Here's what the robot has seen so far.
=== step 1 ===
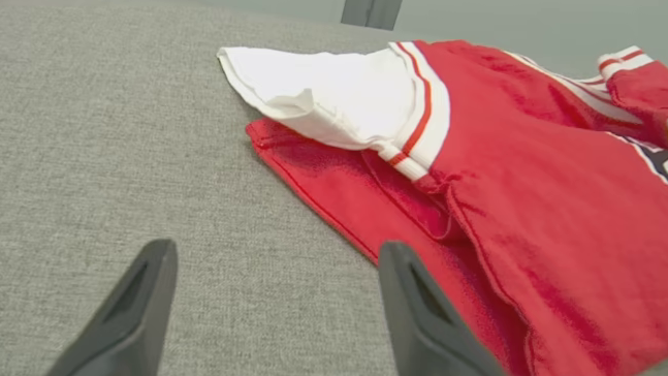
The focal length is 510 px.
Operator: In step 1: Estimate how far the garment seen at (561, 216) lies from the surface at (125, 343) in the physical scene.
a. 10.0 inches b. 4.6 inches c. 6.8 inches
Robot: c. 6.8 inches
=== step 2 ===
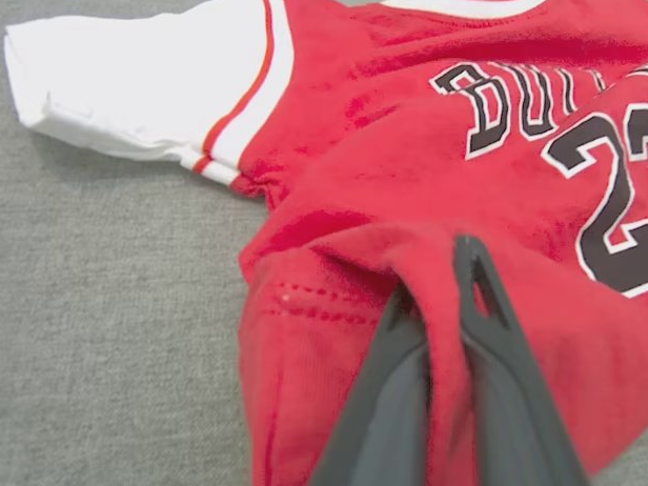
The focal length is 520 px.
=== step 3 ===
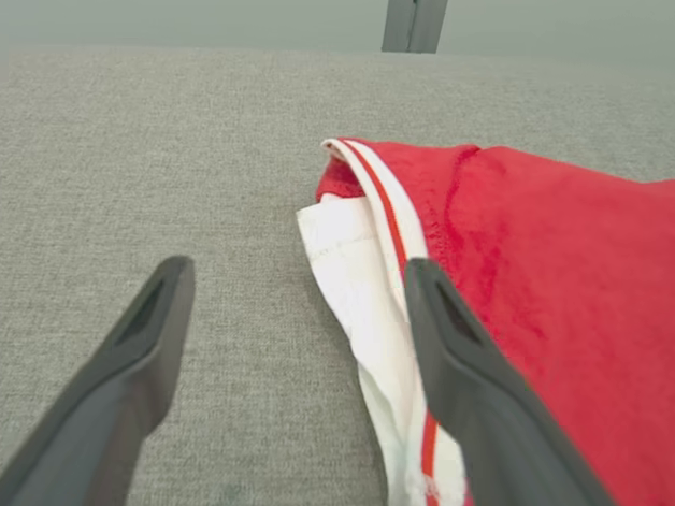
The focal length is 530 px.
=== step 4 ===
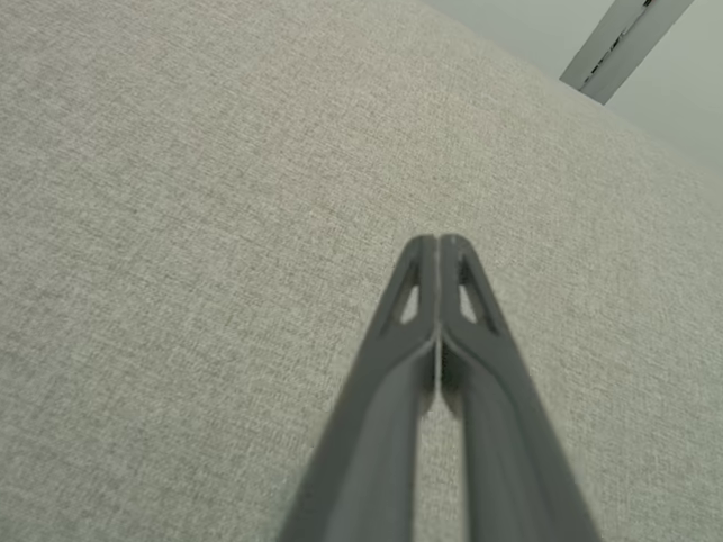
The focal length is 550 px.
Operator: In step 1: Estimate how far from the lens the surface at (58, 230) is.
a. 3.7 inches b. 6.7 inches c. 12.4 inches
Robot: b. 6.7 inches
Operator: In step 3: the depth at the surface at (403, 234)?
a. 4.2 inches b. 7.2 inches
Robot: b. 7.2 inches
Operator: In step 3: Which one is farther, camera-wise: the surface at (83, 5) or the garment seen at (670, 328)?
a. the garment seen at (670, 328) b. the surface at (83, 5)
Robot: b. the surface at (83, 5)
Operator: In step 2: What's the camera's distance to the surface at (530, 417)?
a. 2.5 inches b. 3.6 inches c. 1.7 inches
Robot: a. 2.5 inches
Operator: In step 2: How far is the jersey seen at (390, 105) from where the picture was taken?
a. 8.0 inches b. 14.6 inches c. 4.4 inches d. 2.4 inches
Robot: a. 8.0 inches
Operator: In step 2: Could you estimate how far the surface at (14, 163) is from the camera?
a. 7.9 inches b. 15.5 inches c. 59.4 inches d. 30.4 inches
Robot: a. 7.9 inches
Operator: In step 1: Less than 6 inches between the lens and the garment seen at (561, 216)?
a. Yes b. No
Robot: b. No
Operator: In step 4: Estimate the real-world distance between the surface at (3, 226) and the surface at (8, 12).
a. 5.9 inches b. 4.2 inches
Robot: b. 4.2 inches
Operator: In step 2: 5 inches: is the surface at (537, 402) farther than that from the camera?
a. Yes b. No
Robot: b. No
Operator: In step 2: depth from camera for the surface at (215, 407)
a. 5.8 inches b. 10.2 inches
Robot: a. 5.8 inches
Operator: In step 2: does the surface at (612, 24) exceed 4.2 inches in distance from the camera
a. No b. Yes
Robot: b. Yes
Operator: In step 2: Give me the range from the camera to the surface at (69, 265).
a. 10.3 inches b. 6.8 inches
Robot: b. 6.8 inches
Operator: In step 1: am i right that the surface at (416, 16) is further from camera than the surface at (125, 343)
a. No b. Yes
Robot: b. Yes
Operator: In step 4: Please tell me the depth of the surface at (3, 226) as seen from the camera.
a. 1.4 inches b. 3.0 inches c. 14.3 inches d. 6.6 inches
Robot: d. 6.6 inches
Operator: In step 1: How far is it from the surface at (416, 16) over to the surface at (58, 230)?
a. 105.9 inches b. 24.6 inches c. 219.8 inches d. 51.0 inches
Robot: b. 24.6 inches
